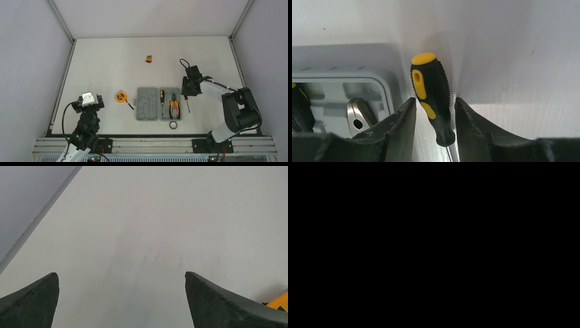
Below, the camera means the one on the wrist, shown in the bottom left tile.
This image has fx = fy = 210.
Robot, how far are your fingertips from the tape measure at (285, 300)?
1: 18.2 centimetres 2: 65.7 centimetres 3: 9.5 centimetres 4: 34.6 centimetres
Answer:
1
